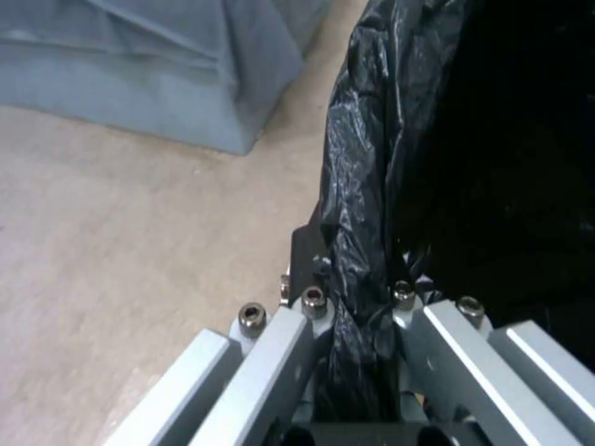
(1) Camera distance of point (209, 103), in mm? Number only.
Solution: 599
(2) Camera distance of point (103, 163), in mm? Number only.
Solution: 717
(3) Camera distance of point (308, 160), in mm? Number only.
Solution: 639
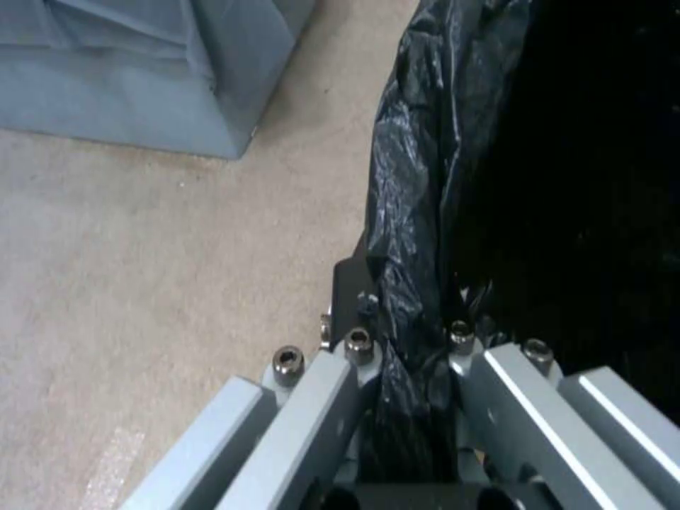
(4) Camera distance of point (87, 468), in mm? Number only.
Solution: 432
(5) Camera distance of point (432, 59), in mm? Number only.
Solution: 125
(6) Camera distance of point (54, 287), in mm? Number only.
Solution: 572
